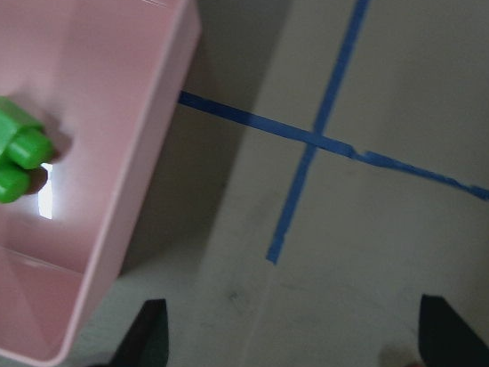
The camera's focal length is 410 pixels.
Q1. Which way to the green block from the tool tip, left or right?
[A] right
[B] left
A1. [B] left

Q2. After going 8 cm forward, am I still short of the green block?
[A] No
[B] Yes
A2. [B] Yes

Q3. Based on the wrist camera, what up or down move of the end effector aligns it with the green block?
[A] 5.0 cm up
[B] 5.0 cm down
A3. [A] 5.0 cm up

